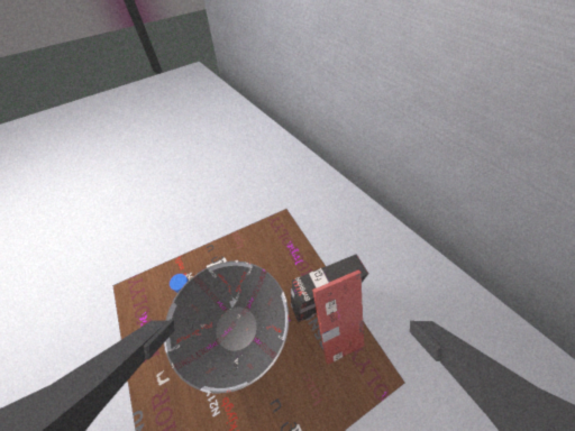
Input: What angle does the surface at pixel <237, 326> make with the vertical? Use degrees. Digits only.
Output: 90
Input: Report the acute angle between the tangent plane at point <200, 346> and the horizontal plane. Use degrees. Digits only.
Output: 53
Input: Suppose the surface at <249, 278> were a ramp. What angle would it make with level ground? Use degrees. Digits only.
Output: 58
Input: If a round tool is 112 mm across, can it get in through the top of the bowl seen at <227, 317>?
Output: yes
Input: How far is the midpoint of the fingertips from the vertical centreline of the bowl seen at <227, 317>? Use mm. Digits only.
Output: 110
